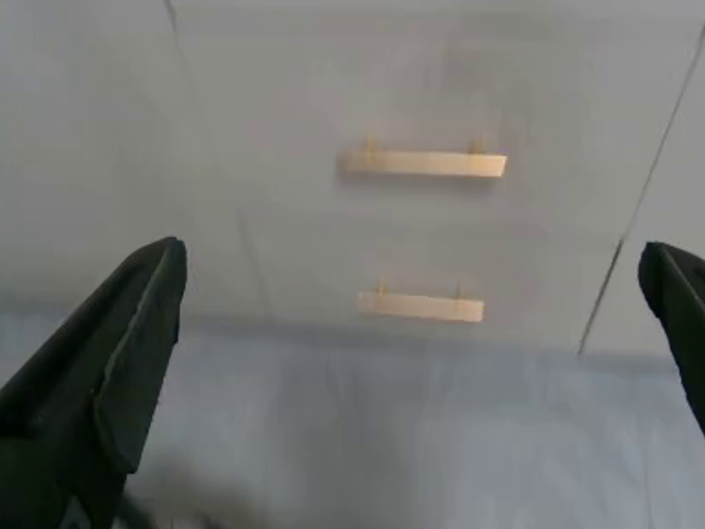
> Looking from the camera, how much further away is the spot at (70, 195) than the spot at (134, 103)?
12.3 centimetres
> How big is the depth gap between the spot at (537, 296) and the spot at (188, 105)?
10.3 centimetres
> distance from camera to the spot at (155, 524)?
75.6 centimetres
